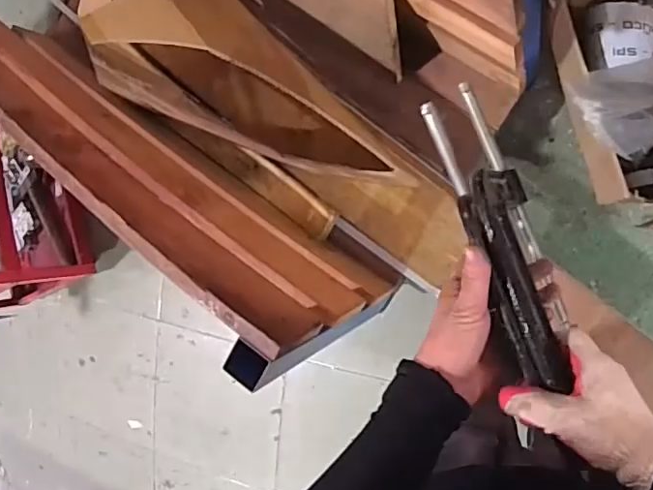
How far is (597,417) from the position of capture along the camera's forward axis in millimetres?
413

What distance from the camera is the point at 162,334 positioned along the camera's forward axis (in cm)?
163.1

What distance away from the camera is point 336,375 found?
57.59 inches

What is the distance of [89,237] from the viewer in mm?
1628

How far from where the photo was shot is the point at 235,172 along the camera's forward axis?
4.218 ft

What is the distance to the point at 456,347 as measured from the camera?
45.6 cm

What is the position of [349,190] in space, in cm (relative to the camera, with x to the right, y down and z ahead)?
(4.4, -10.5, 116.2)

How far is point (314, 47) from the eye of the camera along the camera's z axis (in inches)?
47.41

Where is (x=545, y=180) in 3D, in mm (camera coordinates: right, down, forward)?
(491, -149, 1278)

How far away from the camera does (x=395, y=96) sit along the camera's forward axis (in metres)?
1.16

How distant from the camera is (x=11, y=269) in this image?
1.36 m

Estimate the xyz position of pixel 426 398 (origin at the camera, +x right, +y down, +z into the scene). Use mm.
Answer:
(74, 117, 443)
